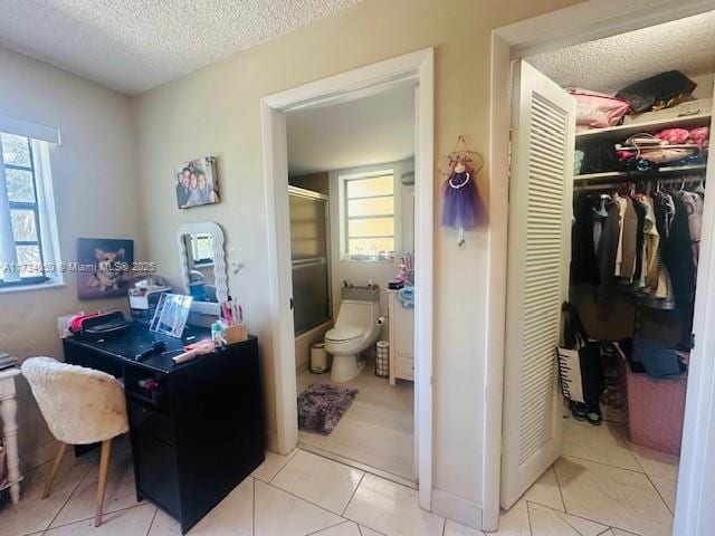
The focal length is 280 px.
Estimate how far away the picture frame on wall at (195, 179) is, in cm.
180.0
